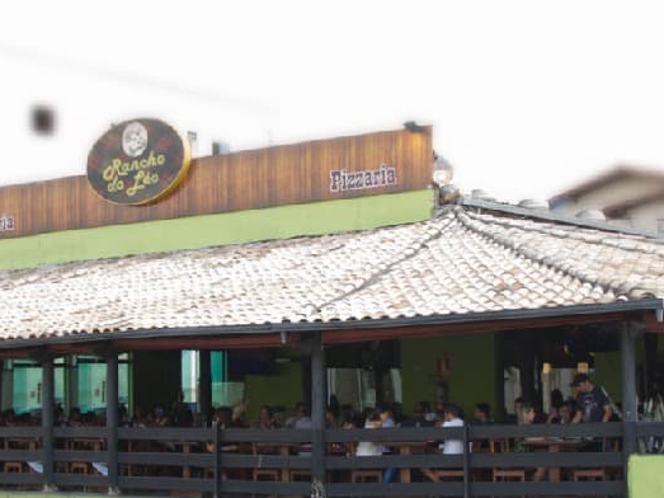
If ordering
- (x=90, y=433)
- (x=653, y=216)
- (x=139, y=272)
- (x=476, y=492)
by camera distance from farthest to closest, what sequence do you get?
1. (x=653, y=216)
2. (x=139, y=272)
3. (x=90, y=433)
4. (x=476, y=492)

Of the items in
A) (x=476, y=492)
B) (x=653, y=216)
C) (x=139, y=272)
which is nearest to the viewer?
(x=476, y=492)

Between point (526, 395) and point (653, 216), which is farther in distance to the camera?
point (653, 216)

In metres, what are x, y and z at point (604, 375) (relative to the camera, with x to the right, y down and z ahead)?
(3.95, 1.83, 19.54)

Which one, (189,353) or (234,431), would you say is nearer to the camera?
(234,431)

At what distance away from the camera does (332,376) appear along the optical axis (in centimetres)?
2104

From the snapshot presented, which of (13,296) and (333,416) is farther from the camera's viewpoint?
(13,296)

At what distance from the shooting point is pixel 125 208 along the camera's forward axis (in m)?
23.6

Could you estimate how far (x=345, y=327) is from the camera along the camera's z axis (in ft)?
48.4

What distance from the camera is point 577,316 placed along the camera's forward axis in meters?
14.2

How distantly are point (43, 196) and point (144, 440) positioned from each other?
830cm

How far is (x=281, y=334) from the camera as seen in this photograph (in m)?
15.4

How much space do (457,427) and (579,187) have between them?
23.9 meters

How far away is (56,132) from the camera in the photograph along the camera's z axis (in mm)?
2840

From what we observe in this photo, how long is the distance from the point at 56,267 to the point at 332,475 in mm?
9516

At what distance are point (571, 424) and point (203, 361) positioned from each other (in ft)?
25.4

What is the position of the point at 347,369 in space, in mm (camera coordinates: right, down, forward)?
(236, 1859, 20890)

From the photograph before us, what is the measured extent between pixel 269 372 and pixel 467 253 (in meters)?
6.06

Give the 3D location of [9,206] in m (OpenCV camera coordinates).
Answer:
(-6.11, -0.80, 25.60)

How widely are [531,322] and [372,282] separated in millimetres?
2483

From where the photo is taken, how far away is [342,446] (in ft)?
52.6

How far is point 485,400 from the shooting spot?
766 inches

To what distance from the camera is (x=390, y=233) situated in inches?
778
